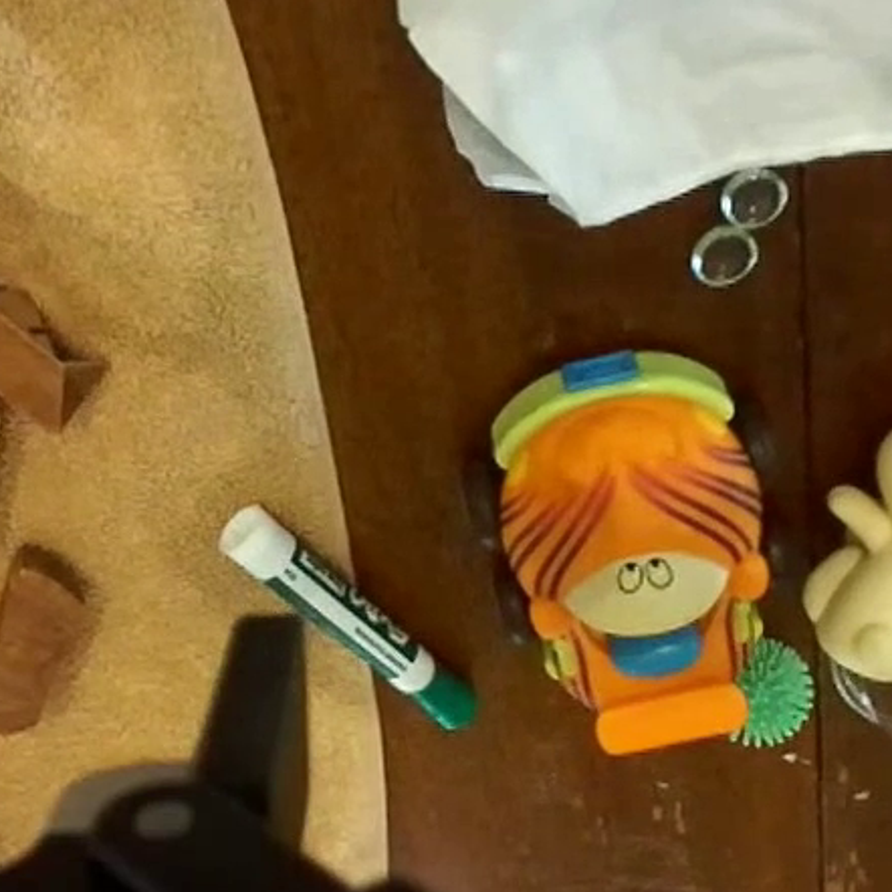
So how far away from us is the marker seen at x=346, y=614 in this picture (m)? ~0.488 m
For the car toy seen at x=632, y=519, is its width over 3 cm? yes
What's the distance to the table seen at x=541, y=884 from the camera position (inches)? ~23.5 in
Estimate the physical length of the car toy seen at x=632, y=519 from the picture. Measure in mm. ~127 mm
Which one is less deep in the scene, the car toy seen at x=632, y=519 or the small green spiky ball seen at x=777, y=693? the car toy
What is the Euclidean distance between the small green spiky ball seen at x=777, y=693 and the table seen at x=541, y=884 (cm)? ~15.1 cm
